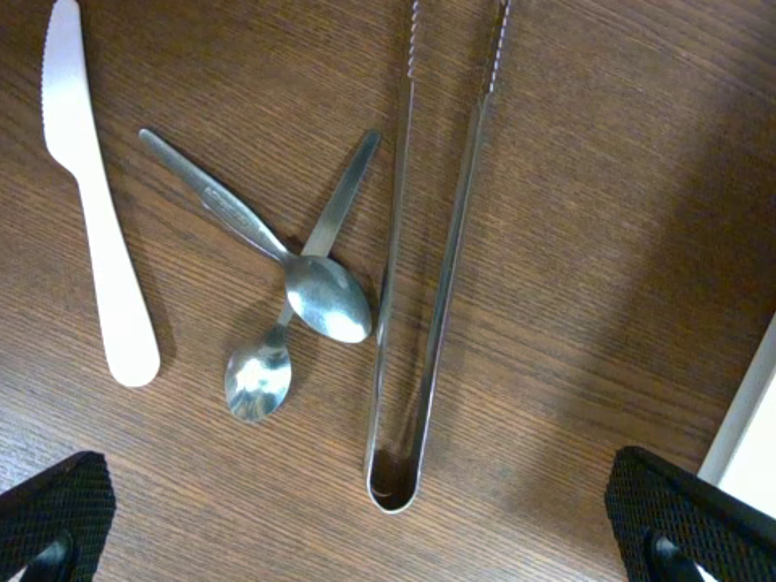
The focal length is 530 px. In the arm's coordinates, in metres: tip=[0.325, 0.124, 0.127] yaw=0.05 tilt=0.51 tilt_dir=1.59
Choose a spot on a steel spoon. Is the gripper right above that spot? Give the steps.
Steel spoon: pixel (327, 301)
Where the gripper would land: (355, 386)
Gap right in the picture ≈ -0.012 m
Gap up in the picture ≈ 0.037 m
Picture right, in the arm's axes = (cos(yaw), sin(yaw)) = (cos(0.05), sin(0.05)) = (0.999, 0.050)
Picture up, in the arm's axes = (-sin(yaw), cos(yaw)) = (-0.050, 0.999)
Move = gap right · picture right + gap up · picture up = -0.012 · (0.999, 0.050) + 0.037 · (-0.050, 0.999) = (-0.014, 0.036) m
Target = tip + move = (0.325, 0.124) + (-0.014, 0.036) = (0.311, 0.160) m
Length of the move = √((-0.014)² + 0.036²) = 0.039 m
Lined up (within 0.02 m)? 0.039 ≥ 0.02, so no
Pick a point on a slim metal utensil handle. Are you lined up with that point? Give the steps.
Slim metal utensil handle: pixel (392, 501)
Where the gripper would land: (355, 386)
Gap right in the picture ≈ 0.016 m
Gap up in the picture ≈ -0.051 m
Picture right, in the arm's axes = (cos(yaw), sin(yaw)) = (cos(0.05), sin(0.05)) = (0.999, 0.050)
Picture up, in the arm's axes = (-sin(yaw), cos(yaw)) = (-0.050, 0.999)
Move = gap right · picture right + gap up · picture up = 0.016 · (0.999, 0.050) + (-0.051) · (-0.050, 0.999) = (0.019, -0.050) m
Target = tip + move = (0.325, 0.124) + (0.019, -0.050) = (0.344, 0.074) m
Length of the move = √(0.019² + (-0.050)²) = 0.053 m
Lined up (within 0.02 m)? 0.053 ≥ 0.02, so no
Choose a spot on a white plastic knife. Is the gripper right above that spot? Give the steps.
White plastic knife: pixel (68, 128)
Where the gripper would land: (355, 386)
Gap right in the picture ≈ -0.126 m
Gap up in the picture ≈ 0.110 m
Picture right, in the arm's axes = (cos(yaw), sin(yaw)) = (cos(0.05), sin(0.05)) = (0.999, 0.050)
Picture up, in the arm's axes = (-sin(yaw), cos(yaw)) = (-0.050, 0.999)
Move = gap right · picture right + gap up · picture up = -0.126 · (0.999, 0.050) + 0.110 · (-0.050, 0.999) = (-0.131, 0.104) m
Target = tip + move = (0.325, 0.124) + (-0.131, 0.104) = (0.194, 0.228) m
Length of the move = √((-0.131)² + 0.104²) = 0.167 m
Lined up (within 0.02 m)? 0.167 ≥ 0.02, so no
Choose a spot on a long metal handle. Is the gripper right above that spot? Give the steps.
Long metal handle: pixel (238, 217)
Where the gripper would land: (355, 386)
Gap right in the picture ≈ -0.051 m
Gap up in the picture ≈ 0.073 m
Picture right, in the arm's axes = (cos(yaw), sin(yaw)) = (cos(0.05), sin(0.05)) = (0.999, 0.050)
Picture up, in the arm's axes = (-sin(yaw), cos(yaw)) = (-0.050, 0.999)
Move = gap right · picture right + gap up · picture up = -0.051 · (0.999, 0.050) + 0.073 · (-0.050, 0.999) = (-0.055, 0.070) m
Target = tip + move = (0.325, 0.124) + (-0.055, 0.070) = (0.270, 0.194) m
Length of the move = √((-0.055)² + 0.070²) = 0.089 m
Lined up (within 0.02 m)? 0.089 ≥ 0.02, so no
